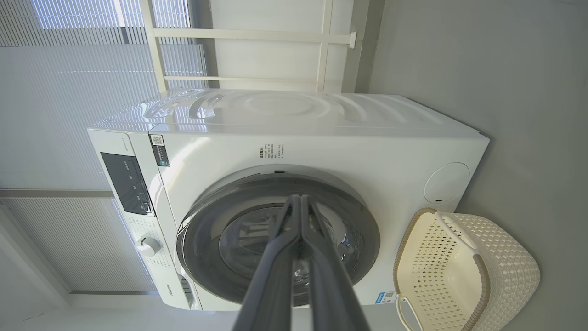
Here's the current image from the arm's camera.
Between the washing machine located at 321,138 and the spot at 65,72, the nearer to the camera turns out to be the washing machine located at 321,138.
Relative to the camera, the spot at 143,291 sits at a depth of 186.5 centimeters.
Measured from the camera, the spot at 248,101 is 56.7 centimeters away.
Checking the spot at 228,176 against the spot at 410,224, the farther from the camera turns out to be the spot at 410,224.
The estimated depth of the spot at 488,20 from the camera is 45.3 centimeters.
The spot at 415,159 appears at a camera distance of 44.2 centimeters.
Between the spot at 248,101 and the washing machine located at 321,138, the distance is 25.5 centimeters.
